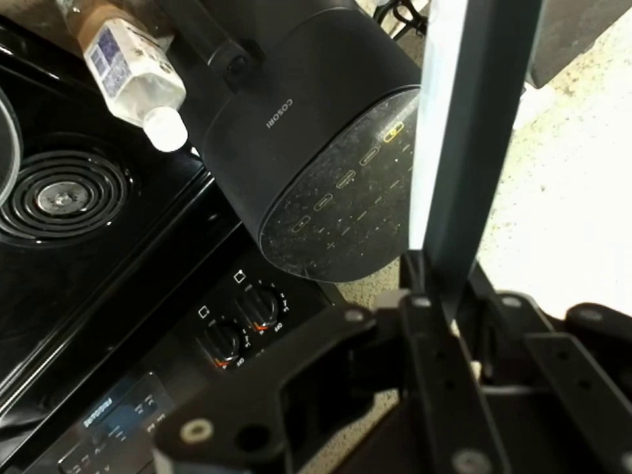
Input: How far does the camera sit from the point at (216, 315) in centimetres?
Output: 64.4
Input: The point at (613, 78) and the point at (403, 114): distance in centimetres?
Output: 33.7
Input: Please report the distance between the lens and the point at (581, 388). Use centimetres.
Output: 8.4
Input: What's the 3D distance the point at (216, 315) to the point at (375, 77) in centimetres?
Output: 37.3
Input: From this vantage point, how far off is the point at (403, 114) in centimetres?
Output: 43.9
Input: Am I right that the point at (387, 271) is closer to the camera than the point at (24, 41), or not? Yes or no?
Output: no
Input: Where along the depth axis is the point at (375, 77), counting from the camera in centimetres?
Output: 43.1
Input: camera to the point at (613, 78) distance pls
Use centimetres.
Output: 58.0
